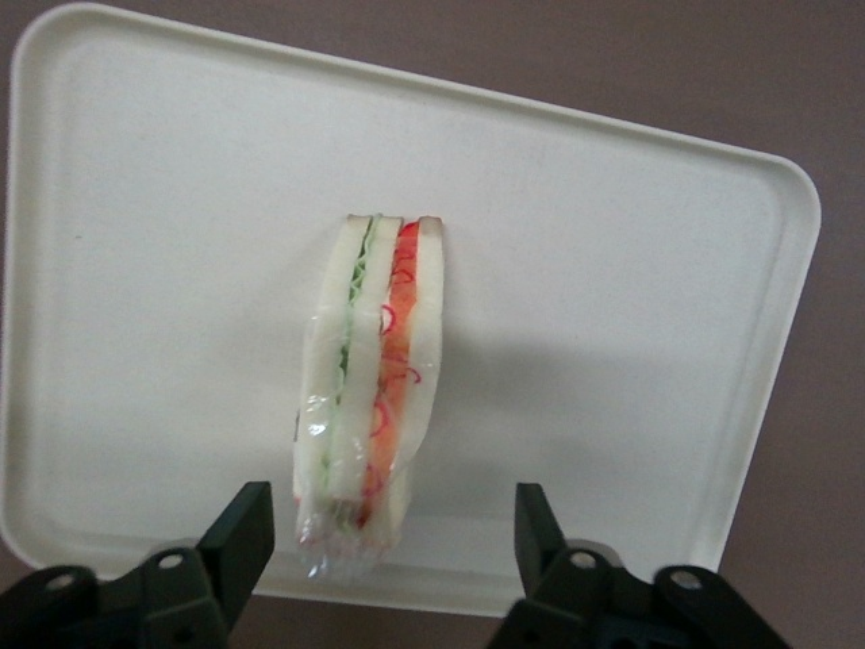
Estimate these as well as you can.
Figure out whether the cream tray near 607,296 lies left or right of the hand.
Right.
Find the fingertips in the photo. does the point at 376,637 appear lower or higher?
Lower.
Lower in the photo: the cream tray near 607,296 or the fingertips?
The fingertips.
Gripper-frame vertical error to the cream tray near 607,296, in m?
Up: 0.052 metres.
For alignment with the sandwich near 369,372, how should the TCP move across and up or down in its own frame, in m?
Left: 0.012 metres; up: 0.033 metres.
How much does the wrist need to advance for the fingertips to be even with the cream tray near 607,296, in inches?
4.5 inches.
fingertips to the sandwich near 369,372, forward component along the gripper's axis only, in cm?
3.1 centimetres.
